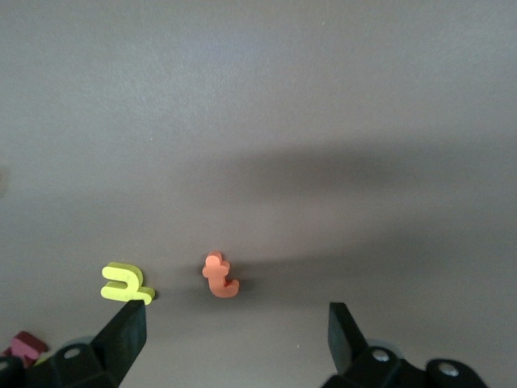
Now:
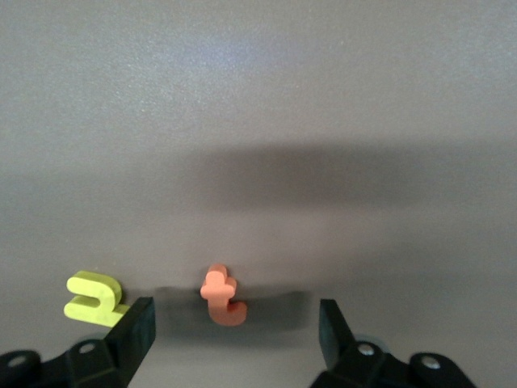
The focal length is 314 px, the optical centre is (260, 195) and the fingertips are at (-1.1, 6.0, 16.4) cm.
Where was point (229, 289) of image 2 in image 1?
[224, 269]
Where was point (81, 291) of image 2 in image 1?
[113, 277]
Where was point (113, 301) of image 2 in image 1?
[137, 283]
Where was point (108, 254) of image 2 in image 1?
[131, 248]
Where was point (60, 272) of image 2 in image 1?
[96, 264]
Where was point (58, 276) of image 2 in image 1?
[95, 267]
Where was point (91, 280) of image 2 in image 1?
[120, 269]
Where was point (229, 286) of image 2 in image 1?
[224, 267]
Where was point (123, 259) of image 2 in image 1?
[142, 251]
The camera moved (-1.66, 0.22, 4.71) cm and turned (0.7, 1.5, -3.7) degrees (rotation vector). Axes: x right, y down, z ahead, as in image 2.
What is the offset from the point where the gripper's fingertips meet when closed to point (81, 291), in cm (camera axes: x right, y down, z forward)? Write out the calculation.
Same point in image 1: (113, 277)
Lens distortion: small
With the camera's turn undone = (113, 277) rotated by (-0.7, -1.5, 3.7) degrees = (97, 272)
Disparity in y = 272 − 291 = -19 px
Pixels from centre = 272 − 195 = 77 px
Depth = (focal length × move down − pixels from centre × move ahead) / disparity = (314 × 0.22 − 77 × 4.71) / (-19) = (69.08 − 362.67) / (-19) = -293.59 / (-19) = 15.5 cm
Right of the camera ≈ -9.0 cm
Down from the camera ≈ 4.8 cm
From the fingertips = (right, down, depth) − fingertips = (-9.0, 4.8, 15.5) − (-1.1, 6.0, 16.4) = (-7.9, -1.2, -0.9) cm
Would closing now pinch that exact spot? no
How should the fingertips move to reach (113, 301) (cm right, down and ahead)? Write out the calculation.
Same point in image 1: (137, 283)
Lens distortion: small
With the camera's turn undone = (137, 283) rotated by (-0.7, -1.5, 3.7) degrees = (121, 280)
Disparity in y = 280 − 301 = -21 px
Pixels from centre = 280 − 195 = 85 px
Depth = (focal length × move down − pixels from centre × move ahead) / disparity = (314 × 0.22 − 85 × 4.71) / (-21) = (69.08 − 400.35) / (-21) = -331.27 / (-21) = 15.8 cm
Right of the camera = (x − centre x) × depth / focal length = (113 − 260) × 15.8 / 314 = -7.4 cm
Down from the camera = (y − centre y) × depth / focal length = (301 − 195) × 15.8 / 314 = 5.3 cm
From the fingertips = (right, down, depth) − fingertips = (-7.4, 5.3, 15.8) − (-1.1, 6.0, 16.4) = (-6.3, -0.7, -0.6) cm
Would closing now pinch that exact spot? no
